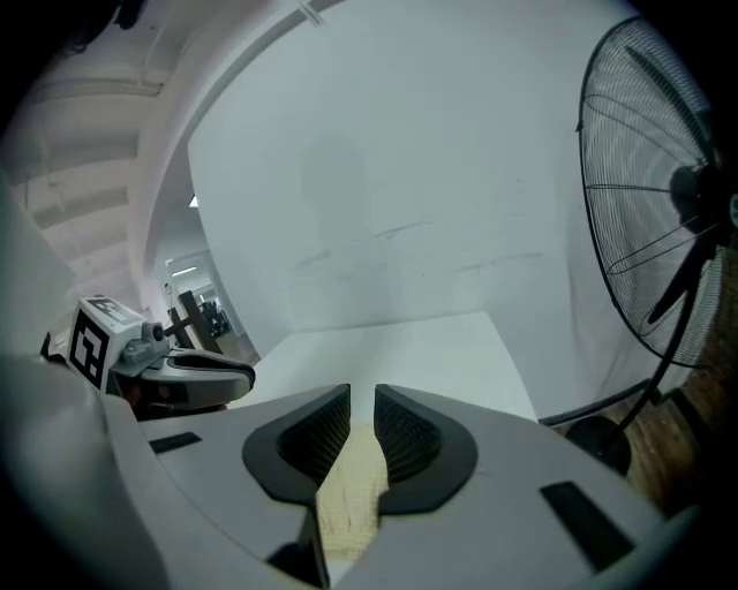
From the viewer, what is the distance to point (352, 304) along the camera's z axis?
62.6 cm

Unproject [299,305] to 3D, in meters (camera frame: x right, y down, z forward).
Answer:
(-0.279, 0.032, 0.721)

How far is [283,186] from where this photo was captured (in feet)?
1.788

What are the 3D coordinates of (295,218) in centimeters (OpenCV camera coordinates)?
(-25.0, -29.3, 57.8)

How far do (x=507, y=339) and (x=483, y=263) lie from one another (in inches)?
10.69

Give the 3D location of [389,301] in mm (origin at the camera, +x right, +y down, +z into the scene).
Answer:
(82, 9, 572)

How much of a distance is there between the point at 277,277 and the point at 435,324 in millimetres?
651

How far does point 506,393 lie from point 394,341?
310mm

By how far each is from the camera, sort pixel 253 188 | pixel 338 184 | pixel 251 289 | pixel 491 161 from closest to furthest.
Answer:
pixel 491 161 < pixel 338 184 < pixel 253 188 < pixel 251 289

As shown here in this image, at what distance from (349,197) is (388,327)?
1.434 ft

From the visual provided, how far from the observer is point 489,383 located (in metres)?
0.255

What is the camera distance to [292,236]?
611 millimetres

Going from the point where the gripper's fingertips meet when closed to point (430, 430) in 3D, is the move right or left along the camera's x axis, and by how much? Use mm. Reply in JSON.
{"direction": "right", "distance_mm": 33}

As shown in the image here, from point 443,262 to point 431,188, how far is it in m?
0.210

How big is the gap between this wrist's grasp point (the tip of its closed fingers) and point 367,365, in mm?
346

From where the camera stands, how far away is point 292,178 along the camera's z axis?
0.523 meters

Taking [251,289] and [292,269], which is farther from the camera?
[251,289]

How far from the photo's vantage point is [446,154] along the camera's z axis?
364 mm

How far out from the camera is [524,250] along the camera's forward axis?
0.379 m

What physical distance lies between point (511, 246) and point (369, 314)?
0.494m

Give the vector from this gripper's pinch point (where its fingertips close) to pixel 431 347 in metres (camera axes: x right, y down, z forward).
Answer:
(0.176, 0.069, 0.304)

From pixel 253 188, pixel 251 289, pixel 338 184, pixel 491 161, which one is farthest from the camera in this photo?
pixel 251 289

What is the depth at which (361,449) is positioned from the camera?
0.215 meters

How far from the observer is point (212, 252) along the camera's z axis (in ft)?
2.733

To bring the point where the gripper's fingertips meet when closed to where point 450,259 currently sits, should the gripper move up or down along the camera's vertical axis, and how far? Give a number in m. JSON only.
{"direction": "up", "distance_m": 0.164}

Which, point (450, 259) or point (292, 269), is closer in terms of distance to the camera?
point (450, 259)

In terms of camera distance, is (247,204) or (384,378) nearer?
(384,378)
